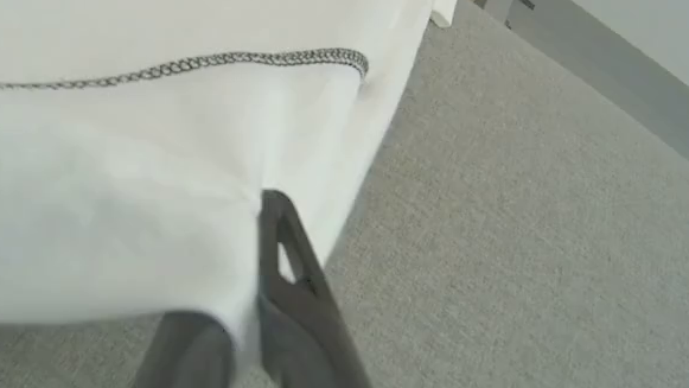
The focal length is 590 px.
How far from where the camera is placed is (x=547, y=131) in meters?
0.342

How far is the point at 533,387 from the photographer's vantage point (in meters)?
0.253

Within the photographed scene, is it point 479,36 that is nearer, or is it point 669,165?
point 479,36

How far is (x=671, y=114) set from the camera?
3.652 feet

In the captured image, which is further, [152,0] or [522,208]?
[522,208]

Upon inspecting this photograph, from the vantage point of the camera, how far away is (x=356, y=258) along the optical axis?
0.772 ft

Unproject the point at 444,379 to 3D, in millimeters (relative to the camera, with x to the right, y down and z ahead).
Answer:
(35, 68, 232)

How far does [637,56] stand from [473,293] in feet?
3.076

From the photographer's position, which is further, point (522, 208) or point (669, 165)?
point (669, 165)

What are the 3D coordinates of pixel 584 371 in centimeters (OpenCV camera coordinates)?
(9.8, 7.4, 27.1)

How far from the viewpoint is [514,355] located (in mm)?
254

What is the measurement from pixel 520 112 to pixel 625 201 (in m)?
0.074

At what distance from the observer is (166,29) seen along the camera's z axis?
199 mm

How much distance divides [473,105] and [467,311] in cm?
11.5

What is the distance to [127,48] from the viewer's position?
0.184 m

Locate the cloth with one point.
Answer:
[6, 81]

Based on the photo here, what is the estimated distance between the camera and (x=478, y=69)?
33.8cm

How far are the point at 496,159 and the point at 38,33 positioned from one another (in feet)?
0.720
